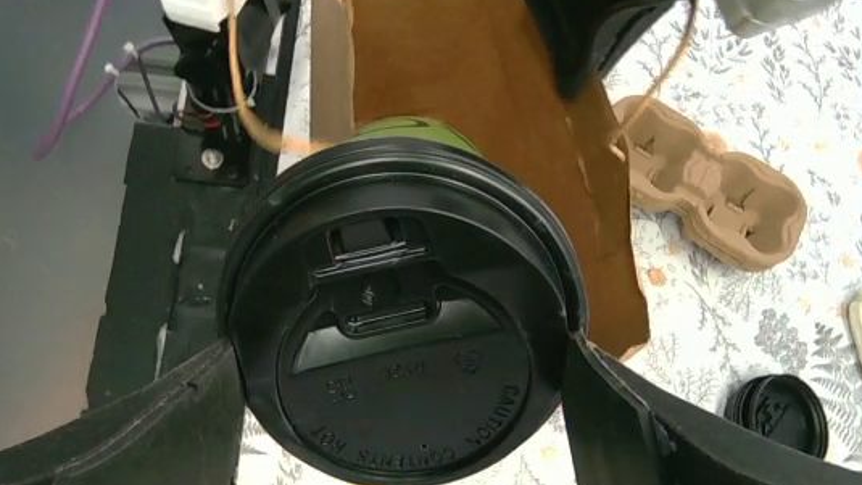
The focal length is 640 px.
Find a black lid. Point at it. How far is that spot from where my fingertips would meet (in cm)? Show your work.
Where the fingertips would meet: at (405, 352), depth: about 14.9 cm
Black lid: at (777, 408), depth: about 58.3 cm
Forward = object depth - fingertip depth = 58.3 - 14.9 = 43.4 cm
Right of the fingertips: about 34.2 cm
Down from the fingertips: about 10.8 cm
Distance = sqrt(forward^2 + right^2 + down^2) = sqrt(43.4^2 + 34.2^2 + 10.8^2) = 56.3 cm
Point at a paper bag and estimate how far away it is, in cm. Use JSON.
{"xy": [448, 47], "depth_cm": 41.2}
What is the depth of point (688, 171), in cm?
60.7
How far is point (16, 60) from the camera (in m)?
0.606
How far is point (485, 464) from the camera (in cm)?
15.7
